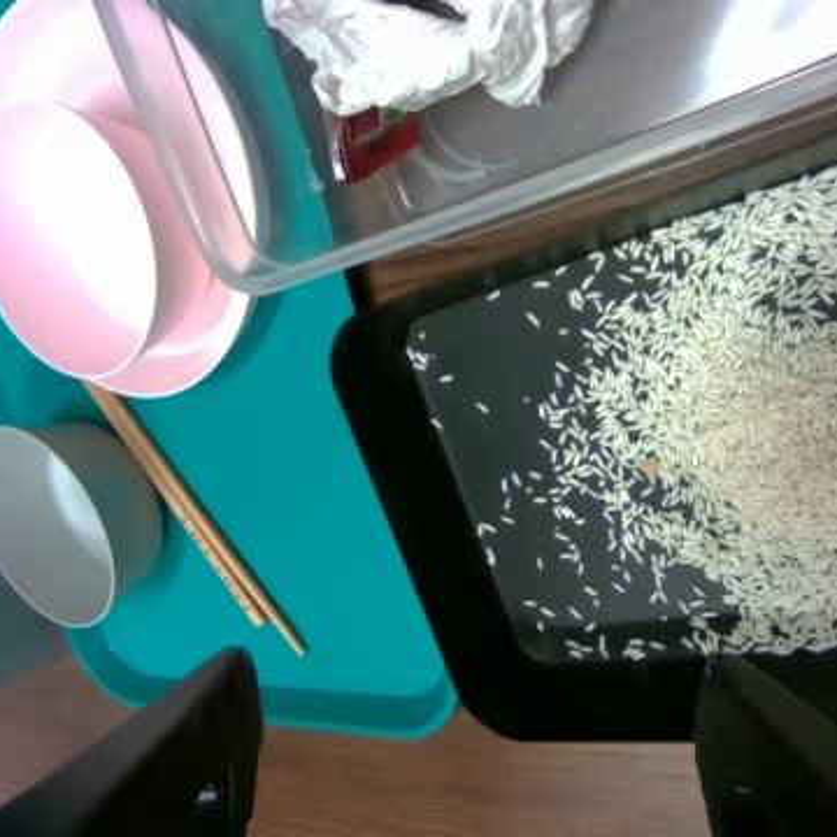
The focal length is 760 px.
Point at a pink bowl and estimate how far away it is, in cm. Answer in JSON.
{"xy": [91, 263], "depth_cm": 38.4}
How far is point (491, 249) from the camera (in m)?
0.289
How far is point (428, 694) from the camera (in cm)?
37.9
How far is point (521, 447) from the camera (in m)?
0.311
